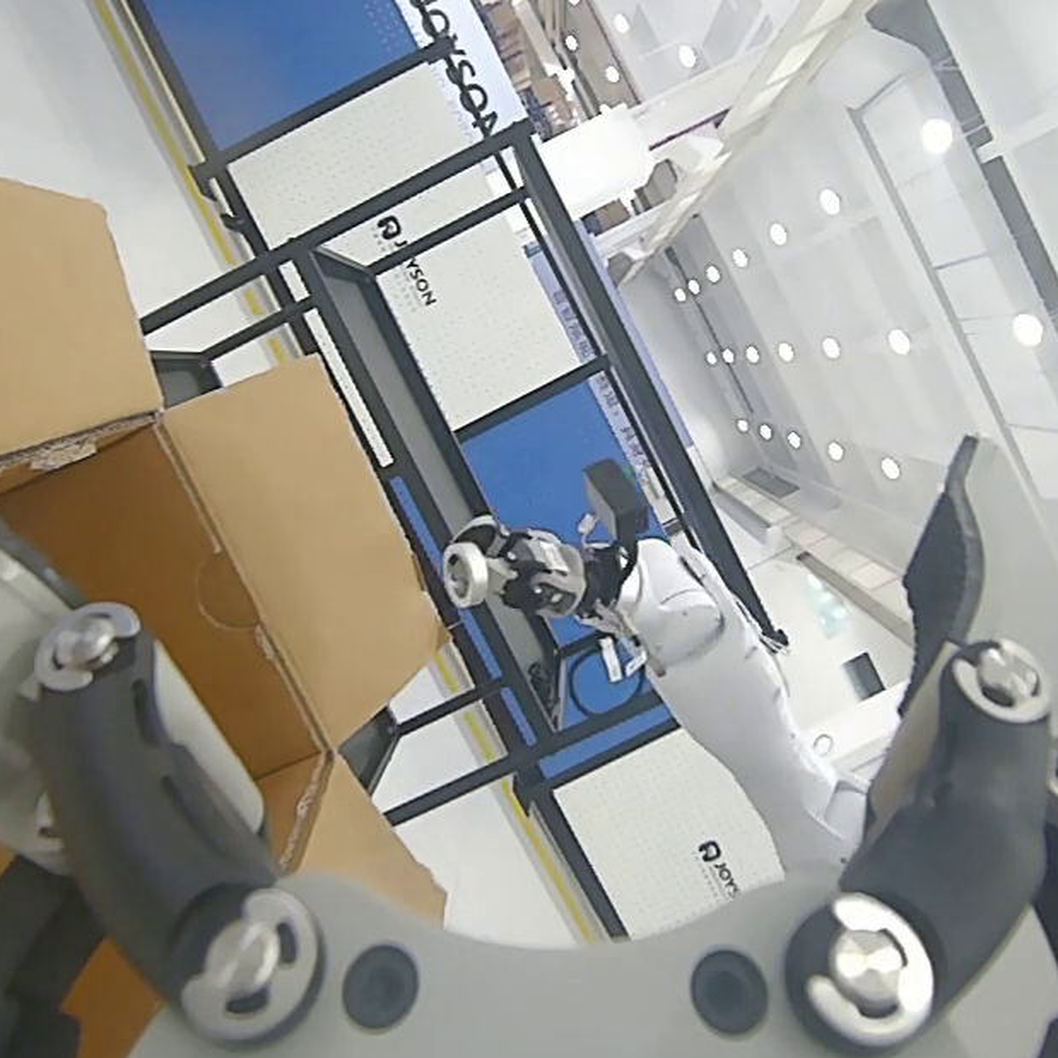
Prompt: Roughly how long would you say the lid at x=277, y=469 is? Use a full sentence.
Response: The true length of the lid at x=277, y=469, not its pixel size, is 0.225 m.

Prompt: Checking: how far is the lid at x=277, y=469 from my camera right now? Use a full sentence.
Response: The camera is separated from the lid at x=277, y=469 by 0.514 m.

